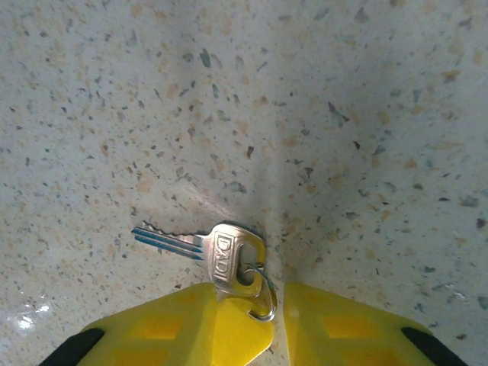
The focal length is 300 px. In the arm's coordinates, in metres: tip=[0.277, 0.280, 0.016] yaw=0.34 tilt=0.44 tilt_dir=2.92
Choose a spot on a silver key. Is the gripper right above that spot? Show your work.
Silver key: pixel (221, 248)
Where the gripper would land: (255, 288)
Gap right in the picture ≈ -0.011 m
Gap up in the picture ≈ 0.013 m
Picture right, in the arm's axes = (cos(yaw), sin(yaw)) = (cos(0.34), sin(0.34)) = (0.943, 0.333)
Picture up, in the arm's axes = (-sin(yaw), cos(yaw)) = (-0.333, 0.943)
Move = gap right · picture right + gap up · picture up = -0.011 · (0.943, 0.333) + 0.013 · (-0.333, 0.943) = (-0.015, 0.009) m
Goal = tip + move = (0.277, 0.280) + (-0.015, 0.009) = (0.262, 0.289) m
Length of the move = √((-0.015)² + 0.009²) = 0.017 m
Lined up (within 0.02 m)? 0.017 < 0.02, so yes
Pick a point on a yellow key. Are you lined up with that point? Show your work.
Yellow key: pixel (241, 337)
Where the gripper would land: (255, 288)
Gap right in the picture ≈ -0.004 m
Gap up in the picture ≈ -0.017 m
Picture right, in the arm's axes = (cos(yaw), sin(yaw)) = (cos(0.34), sin(0.34)) = (0.943, 0.333)
Picture up, in the arm's axes = (-sin(yaw), cos(yaw)) = (-0.333, 0.943)
Move = gap right · picture right + gap up · picture up = -0.004 · (0.943, 0.333) + (-0.017) · (-0.333, 0.943) = (0.002, -0.017) m
Goal = tip + move = (0.277, 0.280) + (0.002, -0.017) = (0.279, 0.263) m
Length of the move = √(0.002² + (-0.017)²) = 0.017 m
Lined up (within 0.02 m)? 0.017 < 0.02, so yes
